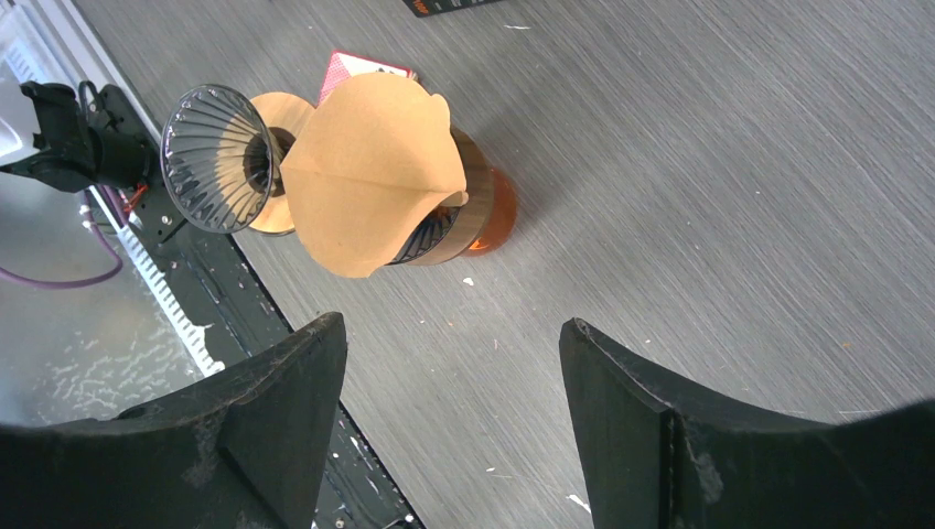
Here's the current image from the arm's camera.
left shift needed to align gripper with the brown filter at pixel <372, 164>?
Yes

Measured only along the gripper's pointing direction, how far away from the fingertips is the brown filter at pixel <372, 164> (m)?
Approx. 0.117 m

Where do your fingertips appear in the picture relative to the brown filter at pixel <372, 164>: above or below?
Below

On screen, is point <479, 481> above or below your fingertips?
Below

